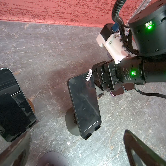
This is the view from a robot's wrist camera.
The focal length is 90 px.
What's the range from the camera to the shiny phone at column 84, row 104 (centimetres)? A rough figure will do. 22 cm
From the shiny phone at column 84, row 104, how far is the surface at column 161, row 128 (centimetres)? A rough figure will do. 39 cm
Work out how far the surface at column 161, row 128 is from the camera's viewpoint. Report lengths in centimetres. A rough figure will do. 41 cm
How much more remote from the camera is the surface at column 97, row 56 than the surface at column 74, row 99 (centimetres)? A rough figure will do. 27 cm
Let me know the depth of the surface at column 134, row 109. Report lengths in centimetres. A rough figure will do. 41 cm
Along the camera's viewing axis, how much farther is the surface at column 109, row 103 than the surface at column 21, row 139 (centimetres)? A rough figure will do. 30 cm
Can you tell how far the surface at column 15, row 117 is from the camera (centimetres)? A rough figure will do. 19 cm
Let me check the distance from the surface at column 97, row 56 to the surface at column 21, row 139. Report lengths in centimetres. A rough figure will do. 45 cm
